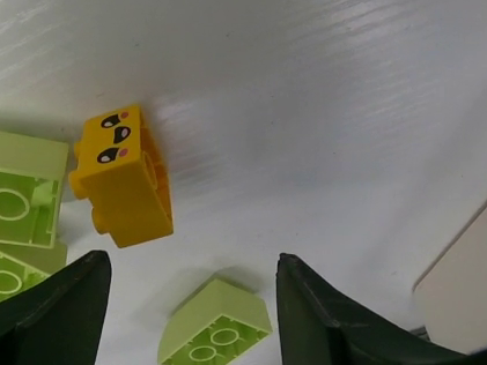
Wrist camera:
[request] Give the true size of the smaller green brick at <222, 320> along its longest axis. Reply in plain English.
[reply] Maybe 5.5 centimetres.
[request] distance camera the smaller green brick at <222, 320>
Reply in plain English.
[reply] I'd estimate 20.5 centimetres.
